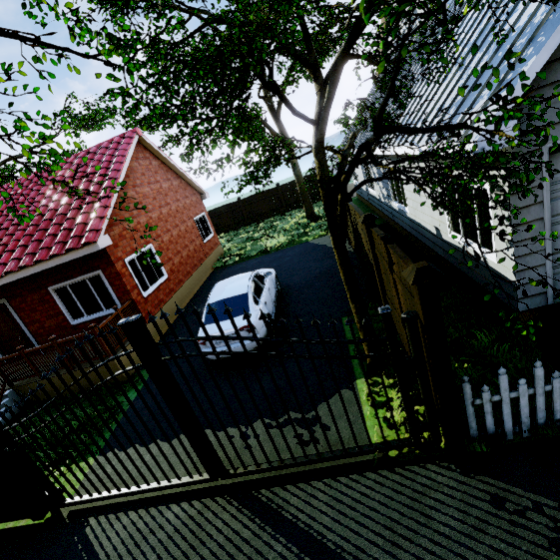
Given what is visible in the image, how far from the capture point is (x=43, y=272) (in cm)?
986

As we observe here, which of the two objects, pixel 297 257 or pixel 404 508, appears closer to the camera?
pixel 404 508

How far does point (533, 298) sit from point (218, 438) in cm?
546

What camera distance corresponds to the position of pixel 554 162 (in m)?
4.65

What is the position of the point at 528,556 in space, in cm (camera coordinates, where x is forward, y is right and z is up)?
(300, 237, -264)

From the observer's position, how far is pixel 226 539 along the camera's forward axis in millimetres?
4044

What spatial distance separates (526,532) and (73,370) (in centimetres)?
986

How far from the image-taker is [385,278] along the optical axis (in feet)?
19.6

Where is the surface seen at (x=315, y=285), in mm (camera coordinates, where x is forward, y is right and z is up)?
(10419, 1164, -201)

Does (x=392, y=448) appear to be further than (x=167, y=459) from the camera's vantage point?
No

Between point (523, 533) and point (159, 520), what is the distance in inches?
181

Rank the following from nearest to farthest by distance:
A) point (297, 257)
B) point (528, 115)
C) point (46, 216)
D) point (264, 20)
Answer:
point (528, 115)
point (264, 20)
point (46, 216)
point (297, 257)

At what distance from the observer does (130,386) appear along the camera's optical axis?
8.40 metres

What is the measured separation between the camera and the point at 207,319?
8.11 meters

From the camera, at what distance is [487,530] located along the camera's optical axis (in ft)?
10.8

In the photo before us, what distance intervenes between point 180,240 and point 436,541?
530 inches

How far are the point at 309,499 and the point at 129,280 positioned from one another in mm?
8370

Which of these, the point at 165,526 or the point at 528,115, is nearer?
the point at 528,115

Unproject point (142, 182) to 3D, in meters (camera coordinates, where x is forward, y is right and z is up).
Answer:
(12.65, -5.44, 3.85)

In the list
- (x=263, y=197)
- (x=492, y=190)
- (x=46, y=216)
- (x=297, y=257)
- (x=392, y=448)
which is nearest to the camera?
(x=492, y=190)

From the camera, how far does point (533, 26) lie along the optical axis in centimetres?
434

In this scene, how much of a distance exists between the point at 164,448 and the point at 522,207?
723cm

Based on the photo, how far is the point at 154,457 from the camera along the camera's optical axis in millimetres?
4766
